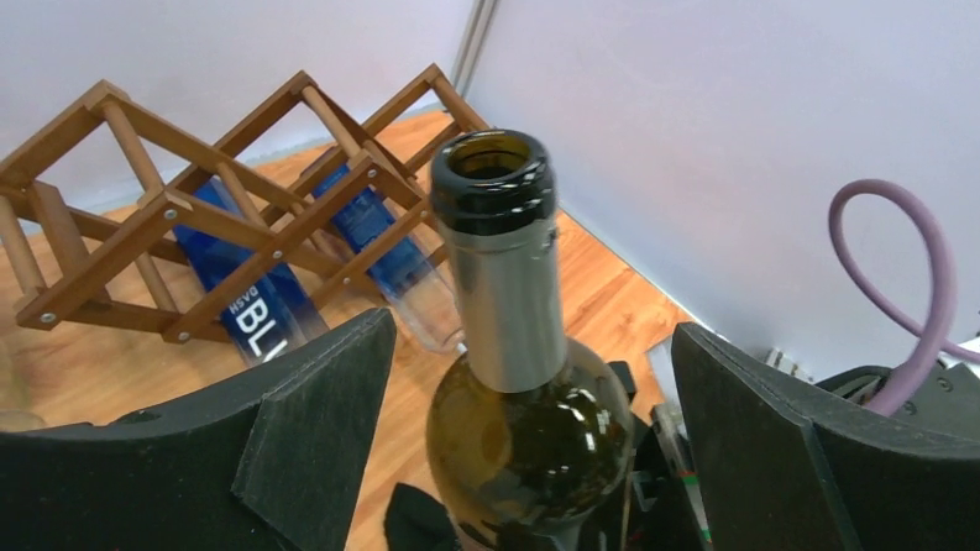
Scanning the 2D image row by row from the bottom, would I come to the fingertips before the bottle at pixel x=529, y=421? No.
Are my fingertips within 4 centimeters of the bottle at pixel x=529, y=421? Yes.
